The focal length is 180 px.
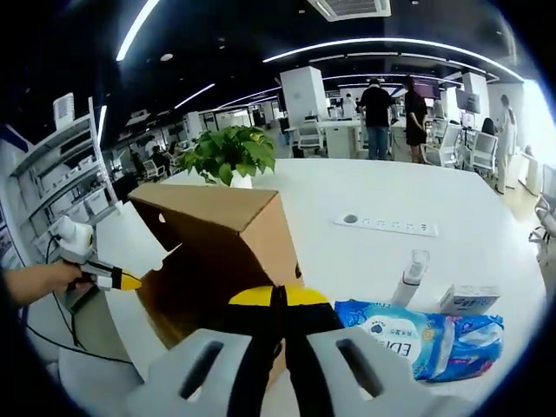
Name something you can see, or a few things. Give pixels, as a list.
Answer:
- lid-raised shoe box (217, 252)

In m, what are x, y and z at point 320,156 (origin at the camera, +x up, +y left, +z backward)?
(0.906, -0.778, -3.268)

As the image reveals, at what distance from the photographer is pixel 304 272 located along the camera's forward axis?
1.143ft

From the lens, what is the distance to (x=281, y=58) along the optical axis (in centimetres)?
358.4

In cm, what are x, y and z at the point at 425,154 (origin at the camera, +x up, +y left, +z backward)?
(68.6, -196.7, -179.5)

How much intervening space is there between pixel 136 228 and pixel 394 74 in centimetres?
667.5

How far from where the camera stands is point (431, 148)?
70.34 inches

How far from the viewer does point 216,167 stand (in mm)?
618

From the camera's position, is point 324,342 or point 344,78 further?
point 344,78

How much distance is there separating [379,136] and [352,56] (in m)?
3.382

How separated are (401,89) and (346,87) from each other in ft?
6.339

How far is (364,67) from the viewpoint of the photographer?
4167 millimetres

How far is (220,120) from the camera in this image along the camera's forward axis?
224.53 inches

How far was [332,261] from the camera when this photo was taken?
358mm

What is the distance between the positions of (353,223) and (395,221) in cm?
12.2

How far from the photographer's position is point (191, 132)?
553.5cm

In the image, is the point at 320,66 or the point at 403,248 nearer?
the point at 403,248

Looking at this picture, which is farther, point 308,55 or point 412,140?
point 308,55
